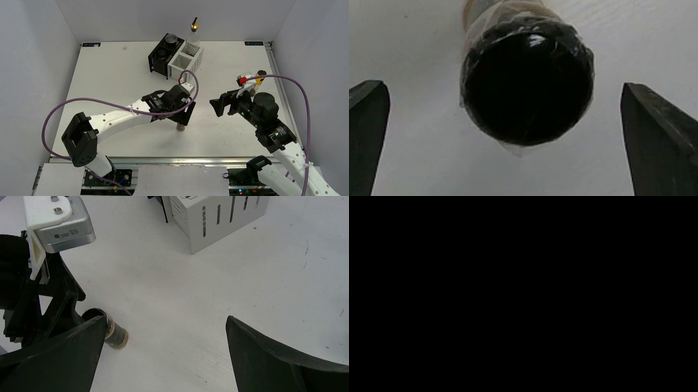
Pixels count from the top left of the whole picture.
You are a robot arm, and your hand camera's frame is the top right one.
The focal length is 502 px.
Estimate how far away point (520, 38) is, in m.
0.14
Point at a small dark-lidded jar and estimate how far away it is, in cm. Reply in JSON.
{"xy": [527, 80], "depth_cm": 14.8}
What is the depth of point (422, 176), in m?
0.27
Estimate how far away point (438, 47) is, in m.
0.25
